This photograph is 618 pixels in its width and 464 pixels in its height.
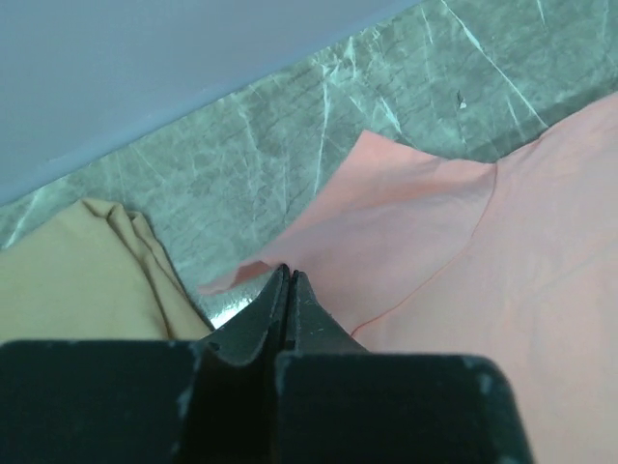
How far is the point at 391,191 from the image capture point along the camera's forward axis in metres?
0.289

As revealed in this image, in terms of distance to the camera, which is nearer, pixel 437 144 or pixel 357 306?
pixel 357 306

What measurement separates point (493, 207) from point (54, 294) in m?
0.321

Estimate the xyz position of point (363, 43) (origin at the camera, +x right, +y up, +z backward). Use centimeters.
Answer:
(4.5, 15.5, -30.5)

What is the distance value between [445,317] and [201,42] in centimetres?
25.9

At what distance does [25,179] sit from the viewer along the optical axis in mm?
271

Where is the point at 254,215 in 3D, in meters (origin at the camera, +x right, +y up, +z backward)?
(-0.040, 0.014, -0.283)

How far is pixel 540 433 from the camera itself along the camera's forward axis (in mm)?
278

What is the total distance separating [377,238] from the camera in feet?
0.916

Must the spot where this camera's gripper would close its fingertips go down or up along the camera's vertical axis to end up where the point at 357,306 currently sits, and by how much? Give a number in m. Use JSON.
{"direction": "down", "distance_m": 0.035}

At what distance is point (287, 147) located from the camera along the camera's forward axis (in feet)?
0.953

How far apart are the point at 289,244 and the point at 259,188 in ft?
0.156

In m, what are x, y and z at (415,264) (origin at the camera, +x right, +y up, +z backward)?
(0.080, -0.022, -0.280)

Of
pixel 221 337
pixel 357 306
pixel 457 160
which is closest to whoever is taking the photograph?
pixel 221 337

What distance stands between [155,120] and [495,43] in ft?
0.929

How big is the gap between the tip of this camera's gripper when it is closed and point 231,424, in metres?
0.098

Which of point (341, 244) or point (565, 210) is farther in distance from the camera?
point (565, 210)

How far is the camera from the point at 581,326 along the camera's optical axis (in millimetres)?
289

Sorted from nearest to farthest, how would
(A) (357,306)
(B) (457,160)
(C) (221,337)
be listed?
(C) (221,337) → (A) (357,306) → (B) (457,160)

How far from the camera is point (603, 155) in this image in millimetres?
307

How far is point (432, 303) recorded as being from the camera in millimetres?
283

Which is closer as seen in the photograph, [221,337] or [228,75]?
[221,337]

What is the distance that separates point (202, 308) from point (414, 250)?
16.1cm

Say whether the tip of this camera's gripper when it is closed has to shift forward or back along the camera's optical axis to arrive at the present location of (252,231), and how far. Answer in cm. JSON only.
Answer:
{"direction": "forward", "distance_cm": 13.2}

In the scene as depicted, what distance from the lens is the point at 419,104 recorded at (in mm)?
302

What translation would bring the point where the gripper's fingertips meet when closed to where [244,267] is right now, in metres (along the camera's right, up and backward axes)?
(-0.040, -0.006, -0.127)

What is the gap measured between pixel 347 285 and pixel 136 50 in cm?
20.8
